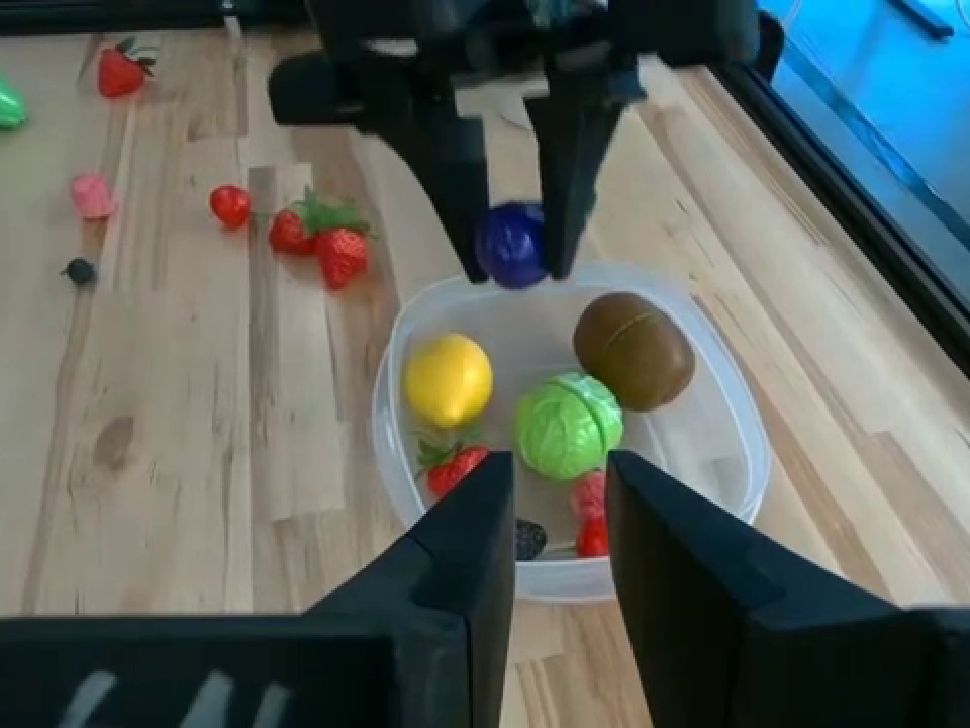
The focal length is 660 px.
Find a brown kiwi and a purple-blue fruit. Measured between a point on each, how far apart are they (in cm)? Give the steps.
Brown kiwi: at (633, 348), depth ~ 31.6 cm
Purple-blue fruit: at (512, 241), depth ~ 26.3 cm
Difference in the image plane ~ 7.2 cm
Depth difference = 31.6 - 26.3 = 5.3 cm
Total distance = sqrt(difference in the image plane**2 + depth difference**2) = sqrt(7.2**2 + 5.3**2) = 8.9 cm
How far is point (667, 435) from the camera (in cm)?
35.0
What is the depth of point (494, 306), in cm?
39.6
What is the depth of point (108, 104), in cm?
50.9
